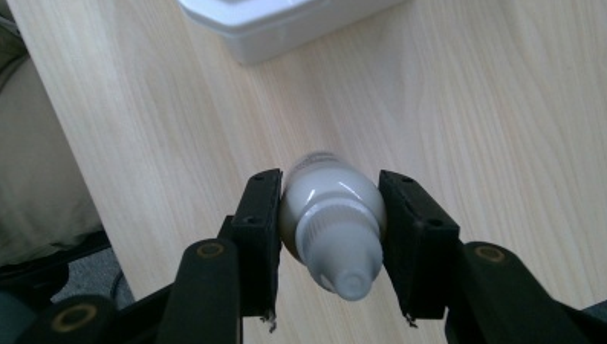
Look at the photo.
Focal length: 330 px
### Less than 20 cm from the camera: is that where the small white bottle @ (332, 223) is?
yes

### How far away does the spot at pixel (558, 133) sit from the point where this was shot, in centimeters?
28.5 cm

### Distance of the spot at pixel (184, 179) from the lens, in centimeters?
24.6 cm

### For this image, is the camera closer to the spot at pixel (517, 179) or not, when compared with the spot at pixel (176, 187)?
no

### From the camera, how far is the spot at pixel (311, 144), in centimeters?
25.7 cm

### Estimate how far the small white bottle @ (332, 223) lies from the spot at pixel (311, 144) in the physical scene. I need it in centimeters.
18.3 cm

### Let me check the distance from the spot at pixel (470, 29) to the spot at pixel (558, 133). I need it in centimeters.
11.9 cm

